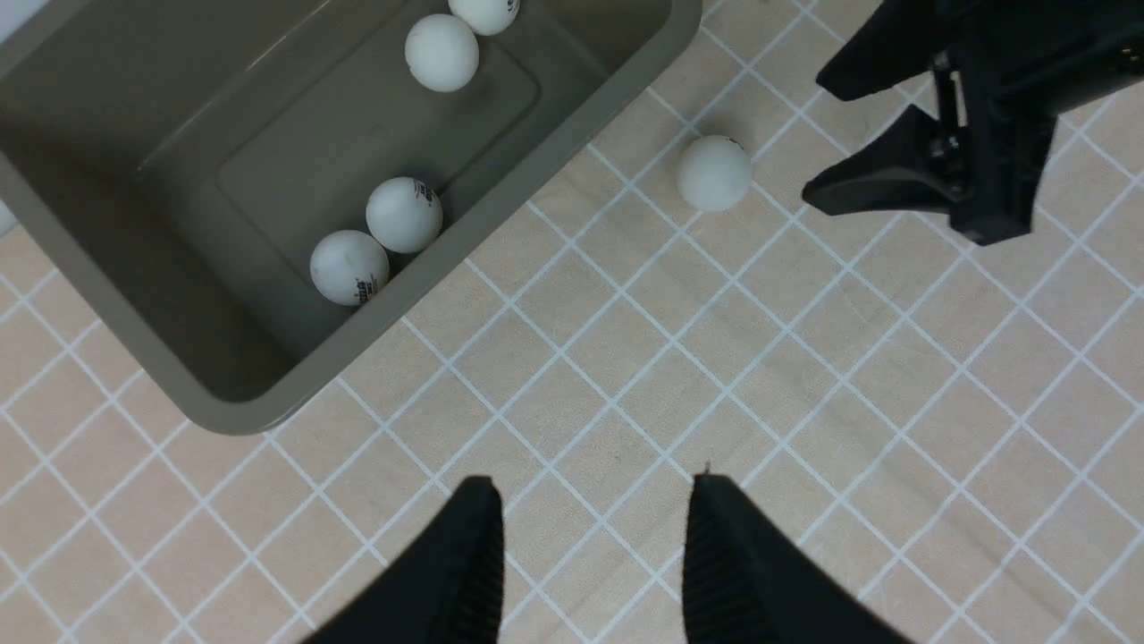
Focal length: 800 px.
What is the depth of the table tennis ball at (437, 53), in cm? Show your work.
Real size ≈ 3.9 cm
Opposite edges: (405, 53), (478, 53)
Size in the image = 478 - 405 = 73 px
Distance = focal length · real size / size in the image = 800 · 3.9 / 73 = 42.7 cm
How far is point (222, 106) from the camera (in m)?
0.471
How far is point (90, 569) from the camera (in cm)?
43.3
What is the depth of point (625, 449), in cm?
43.2
